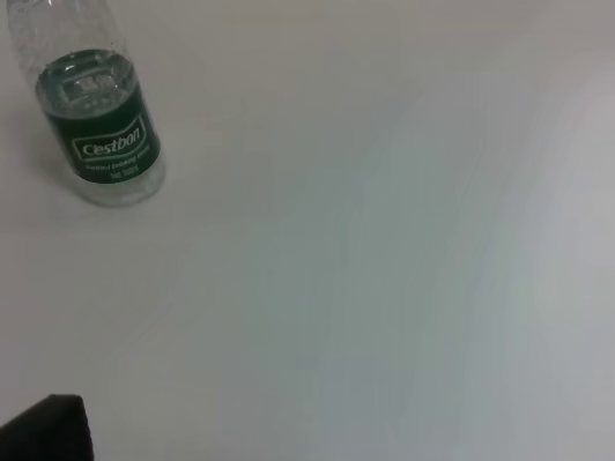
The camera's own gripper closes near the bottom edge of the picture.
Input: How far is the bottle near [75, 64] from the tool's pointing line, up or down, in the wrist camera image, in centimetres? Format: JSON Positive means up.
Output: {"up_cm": 4.2}
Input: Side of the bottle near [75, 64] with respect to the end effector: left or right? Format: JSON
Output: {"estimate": "left"}
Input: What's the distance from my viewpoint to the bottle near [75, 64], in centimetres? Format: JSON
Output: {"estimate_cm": 33.7}
